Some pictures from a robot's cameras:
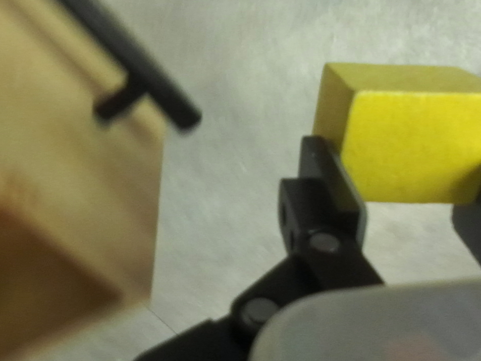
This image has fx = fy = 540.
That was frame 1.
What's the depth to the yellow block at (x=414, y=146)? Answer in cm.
14.3 centimetres
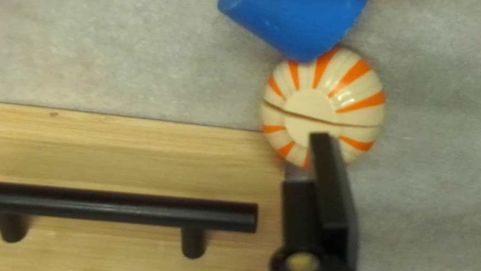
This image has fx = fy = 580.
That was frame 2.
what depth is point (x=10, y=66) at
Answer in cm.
29.1 centimetres
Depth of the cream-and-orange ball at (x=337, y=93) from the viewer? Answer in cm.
23.5 centimetres
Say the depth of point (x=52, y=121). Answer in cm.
30.0 centimetres
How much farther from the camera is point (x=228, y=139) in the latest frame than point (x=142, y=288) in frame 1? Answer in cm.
11.3 centimetres
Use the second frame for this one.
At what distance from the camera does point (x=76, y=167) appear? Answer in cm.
27.9 centimetres
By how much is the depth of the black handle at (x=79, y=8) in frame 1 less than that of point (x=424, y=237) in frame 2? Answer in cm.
20.0 centimetres
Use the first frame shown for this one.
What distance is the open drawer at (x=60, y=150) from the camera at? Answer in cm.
18.1 centimetres
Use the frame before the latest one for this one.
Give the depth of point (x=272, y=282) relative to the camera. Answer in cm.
11.3 centimetres
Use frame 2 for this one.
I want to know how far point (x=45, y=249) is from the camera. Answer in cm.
24.8 centimetres
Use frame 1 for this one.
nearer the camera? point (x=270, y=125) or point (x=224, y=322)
point (x=224, y=322)
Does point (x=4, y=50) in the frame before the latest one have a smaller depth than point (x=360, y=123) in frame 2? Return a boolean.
true
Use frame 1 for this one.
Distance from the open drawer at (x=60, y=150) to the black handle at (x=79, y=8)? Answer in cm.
4.8 centimetres
